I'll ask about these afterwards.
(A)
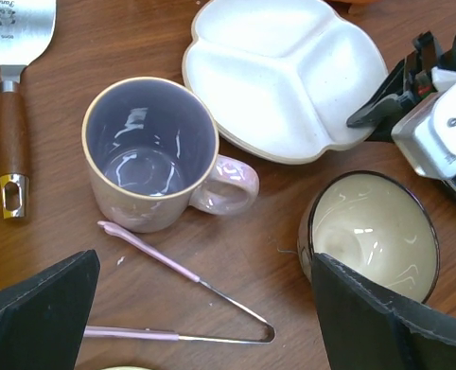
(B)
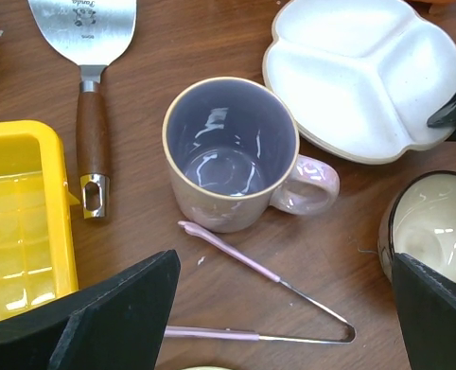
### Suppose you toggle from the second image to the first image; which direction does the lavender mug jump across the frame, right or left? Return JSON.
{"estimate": "left"}

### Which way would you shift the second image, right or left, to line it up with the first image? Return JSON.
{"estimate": "left"}

